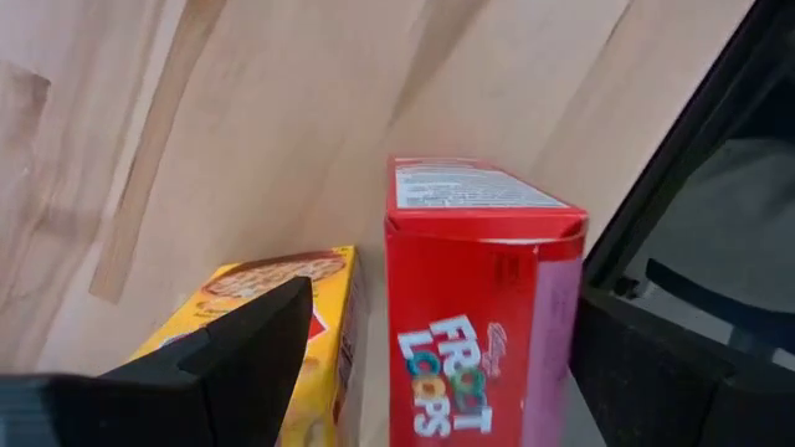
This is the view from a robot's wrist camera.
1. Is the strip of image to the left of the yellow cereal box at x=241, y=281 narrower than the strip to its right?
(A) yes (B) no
(A)
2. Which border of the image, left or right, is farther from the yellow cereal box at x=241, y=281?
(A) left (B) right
(B)
